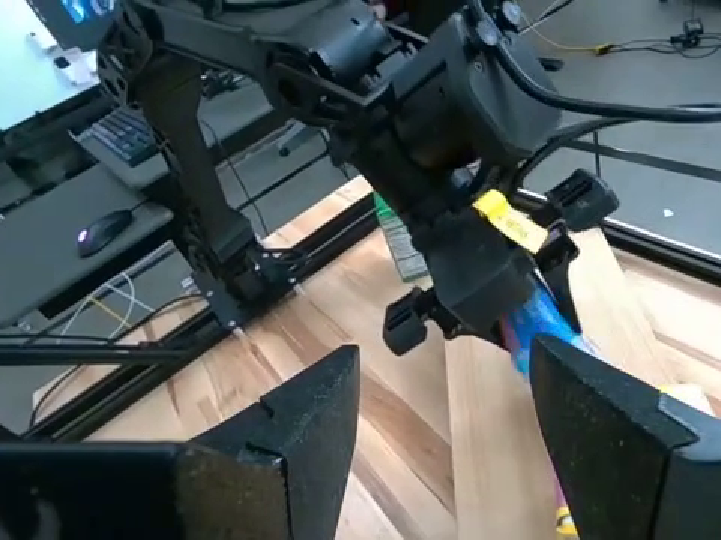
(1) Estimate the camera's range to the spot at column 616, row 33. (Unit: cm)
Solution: 327.6
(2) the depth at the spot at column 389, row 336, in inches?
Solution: 13.8
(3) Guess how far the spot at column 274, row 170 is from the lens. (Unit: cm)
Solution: 342.1
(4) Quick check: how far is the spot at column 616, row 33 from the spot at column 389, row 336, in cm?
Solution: 383.2
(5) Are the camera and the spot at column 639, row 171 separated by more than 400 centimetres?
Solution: Nope
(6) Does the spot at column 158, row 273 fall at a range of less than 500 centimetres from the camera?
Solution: Yep
